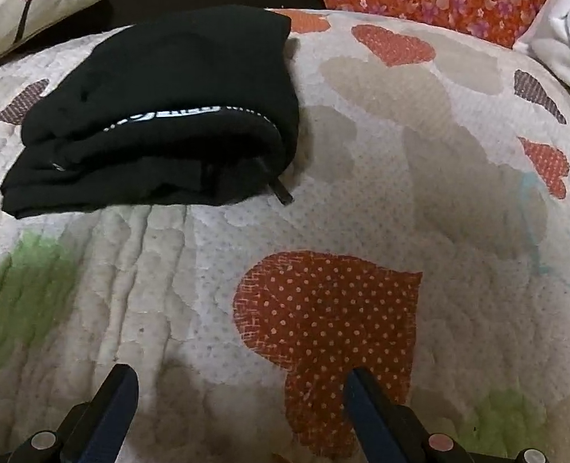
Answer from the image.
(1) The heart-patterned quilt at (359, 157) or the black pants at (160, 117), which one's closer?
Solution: the black pants
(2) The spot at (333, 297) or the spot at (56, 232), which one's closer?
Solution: the spot at (333, 297)
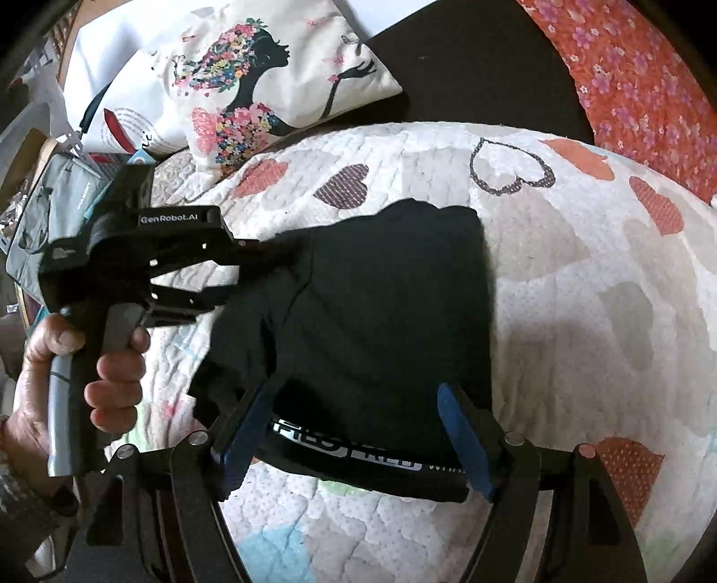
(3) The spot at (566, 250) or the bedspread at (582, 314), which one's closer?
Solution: the bedspread at (582, 314)
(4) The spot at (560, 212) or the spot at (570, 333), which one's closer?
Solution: the spot at (570, 333)
